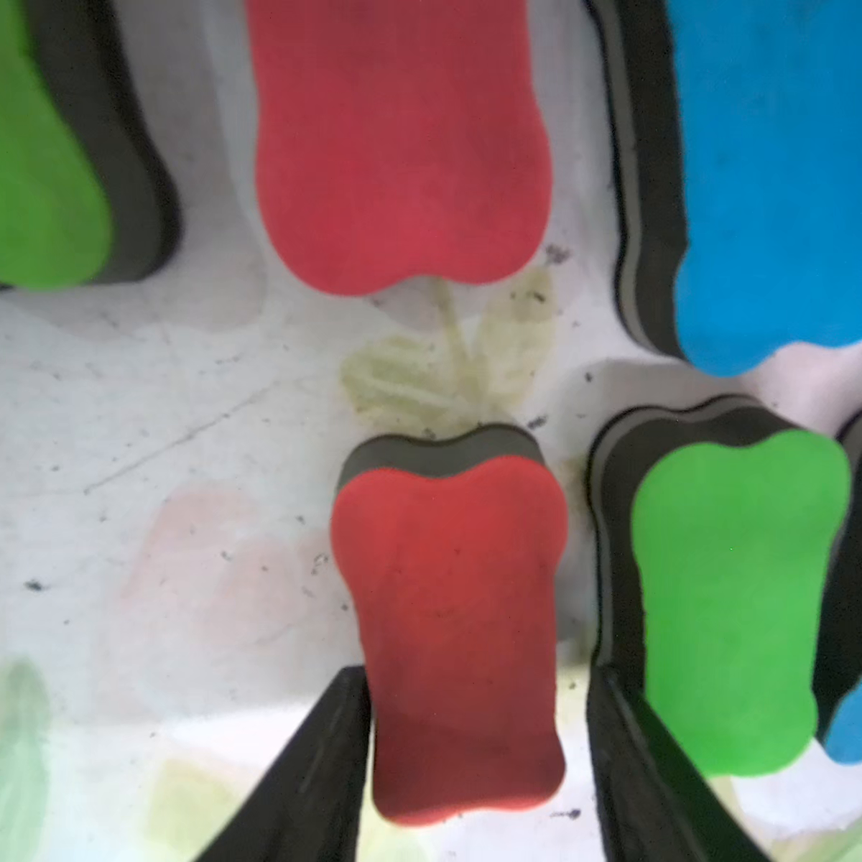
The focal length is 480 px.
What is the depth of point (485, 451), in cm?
8.0
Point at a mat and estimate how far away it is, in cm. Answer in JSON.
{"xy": [98, 448], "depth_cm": 8.6}
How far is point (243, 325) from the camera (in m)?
0.08
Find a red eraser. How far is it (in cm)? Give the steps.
Position in the image: (456, 618)
Edge pixels: (435, 440), (495, 808)
Size in the image = sqrt((495 - 435)^2 + (808 - 440)^2) = 373 px
Real size ≈ 6.9 cm
Depth = focal length * real size / size in the image = 480 * 6.9 / 373 = 8.9 cm
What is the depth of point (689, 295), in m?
0.07
